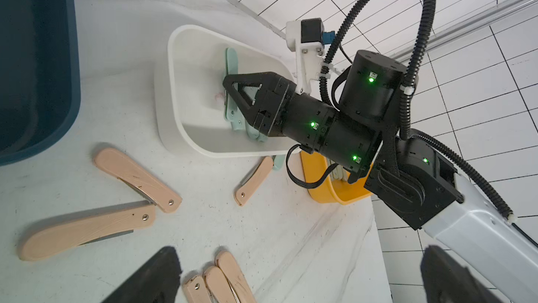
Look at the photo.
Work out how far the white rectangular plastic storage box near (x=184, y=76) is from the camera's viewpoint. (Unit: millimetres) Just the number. 357
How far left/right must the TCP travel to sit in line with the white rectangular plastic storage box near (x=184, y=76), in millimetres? left by 157
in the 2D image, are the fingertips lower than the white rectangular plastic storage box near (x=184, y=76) yes
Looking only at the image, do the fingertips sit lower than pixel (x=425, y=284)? no
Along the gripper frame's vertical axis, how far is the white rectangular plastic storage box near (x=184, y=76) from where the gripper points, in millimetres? down by 27
